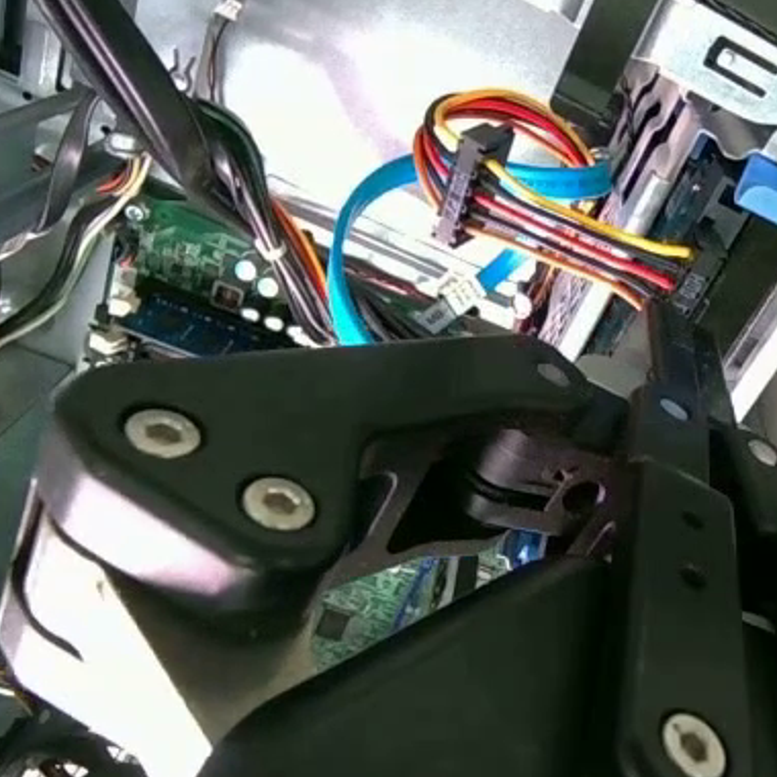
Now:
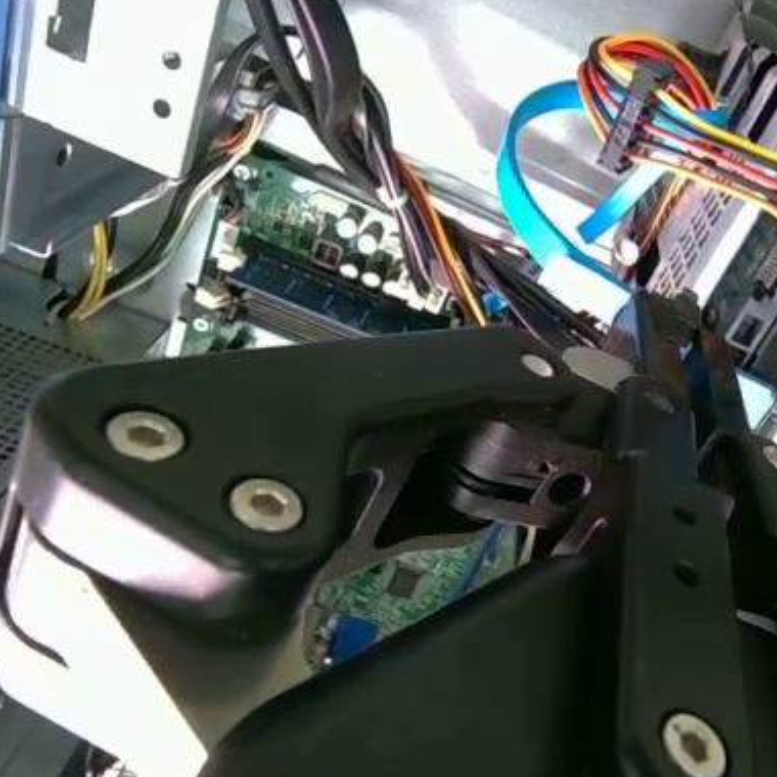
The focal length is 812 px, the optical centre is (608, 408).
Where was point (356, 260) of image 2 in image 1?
[258, 303]
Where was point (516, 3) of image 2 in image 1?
[415, 36]
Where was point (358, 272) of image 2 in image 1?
[260, 316]
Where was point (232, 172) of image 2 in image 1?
[122, 213]
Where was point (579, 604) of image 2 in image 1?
on the gripper
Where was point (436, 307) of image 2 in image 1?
hidden
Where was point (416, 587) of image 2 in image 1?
[346, 629]
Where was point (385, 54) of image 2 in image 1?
[282, 89]
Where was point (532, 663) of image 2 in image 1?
on the gripper
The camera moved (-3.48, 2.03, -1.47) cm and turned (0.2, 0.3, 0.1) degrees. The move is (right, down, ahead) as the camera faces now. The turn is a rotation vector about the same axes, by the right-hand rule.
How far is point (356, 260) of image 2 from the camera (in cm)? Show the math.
In image 1: (258, 303)
Lens distortion: small
Corrected for the turn = (258, 303) rotated by (-0.2, -0.3, -0.1) degrees = (253, 306)
Parallax in x = 253 - 356 = -103 px
Pixels from centre = 253 - 608 = -355 px
Depth = (focal length * move right - pixels from centre * move ahead) / parallax = (812 * (-3.48) - (-355) * (-1.47)) / (-103) = (-2825.76 - 521.85) / (-103) = -3347.61 / (-103) = 32.5 cm
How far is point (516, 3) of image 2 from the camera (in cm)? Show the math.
In image 1: (415, 36)
Lens distortion: small
Corrected for the turn = (415, 36) rotated by (-0.2, -0.3, -0.1) degrees = (410, 39)
Parallax in x = 410 - 516 = -106 px
Pixels from centre = 410 - 608 = -198 px
Depth = (focal length * move right - pixels from centre * move ahead) / parallax = (812 * (-3.48) - (-198) * (-1.47)) / (-106) = (-2825.76 - 291.06) / (-106) = -3116.82 / (-106) = 29.4 cm
